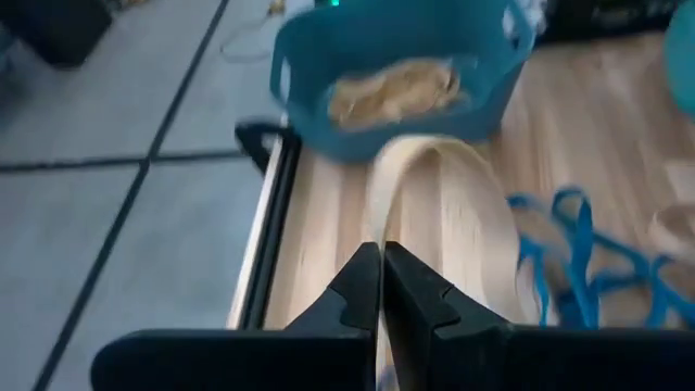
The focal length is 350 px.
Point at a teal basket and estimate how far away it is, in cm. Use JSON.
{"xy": [339, 41], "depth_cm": 48.3}
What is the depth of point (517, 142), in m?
0.409
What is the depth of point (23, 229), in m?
1.872
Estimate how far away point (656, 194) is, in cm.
34.0
